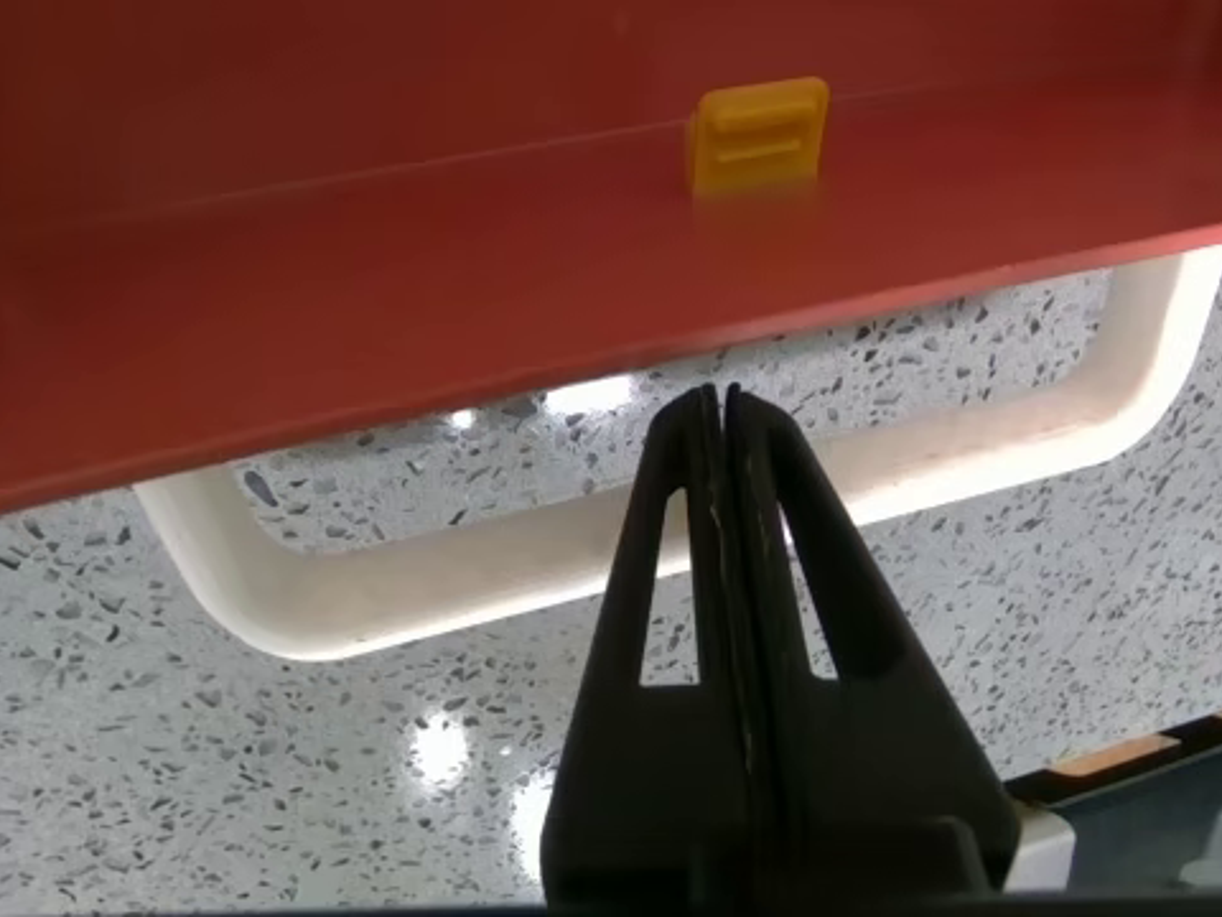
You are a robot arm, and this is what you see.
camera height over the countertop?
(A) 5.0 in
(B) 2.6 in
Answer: A
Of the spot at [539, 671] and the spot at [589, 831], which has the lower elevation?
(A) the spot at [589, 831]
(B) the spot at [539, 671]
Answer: B
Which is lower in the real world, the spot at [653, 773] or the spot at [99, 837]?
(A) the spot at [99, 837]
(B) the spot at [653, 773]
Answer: A
